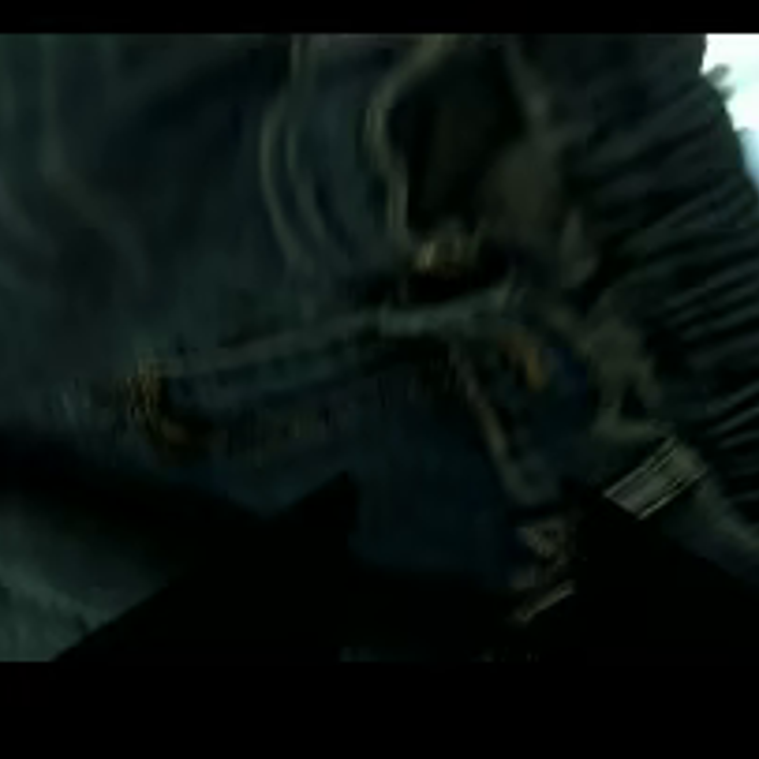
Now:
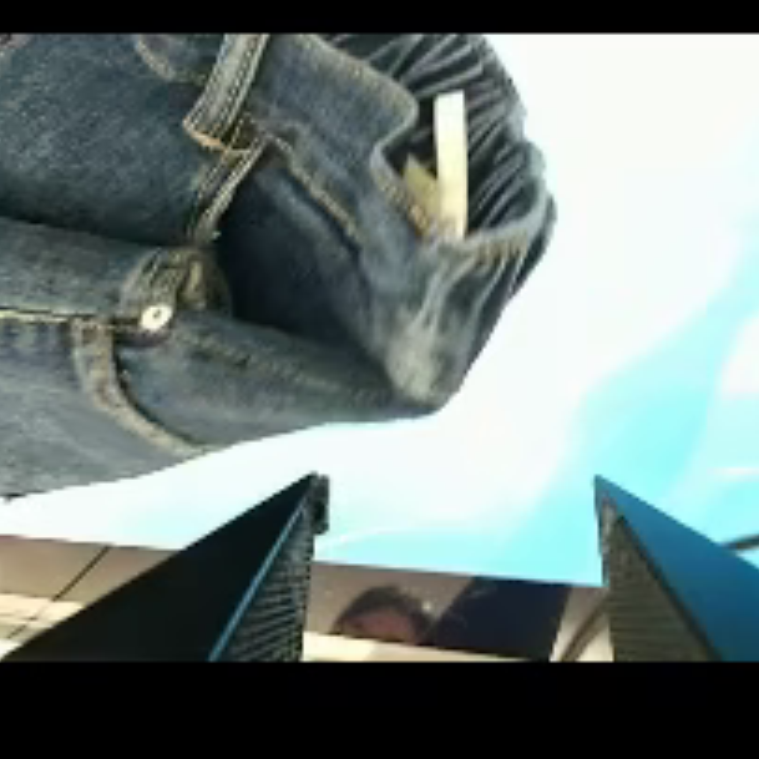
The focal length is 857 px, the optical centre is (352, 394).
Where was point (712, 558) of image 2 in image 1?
on the gripper
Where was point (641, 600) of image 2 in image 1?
on the gripper
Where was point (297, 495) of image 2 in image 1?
on the gripper
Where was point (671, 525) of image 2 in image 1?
on the gripper
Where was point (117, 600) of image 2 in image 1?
on the gripper
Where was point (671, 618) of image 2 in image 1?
on the gripper
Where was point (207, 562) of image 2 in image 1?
on the gripper
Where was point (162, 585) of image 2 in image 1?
on the gripper
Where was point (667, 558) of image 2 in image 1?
on the gripper
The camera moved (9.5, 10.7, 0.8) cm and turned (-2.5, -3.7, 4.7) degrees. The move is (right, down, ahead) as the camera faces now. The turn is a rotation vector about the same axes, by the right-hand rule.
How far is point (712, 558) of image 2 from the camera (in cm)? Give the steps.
Same point in image 1: it moves with the camera, so can't triangulate
Depth ≈ 12.5 cm
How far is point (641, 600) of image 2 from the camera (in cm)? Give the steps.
Same point in image 1: it moves with the camera, so can't triangulate
Depth ≈ 13.7 cm
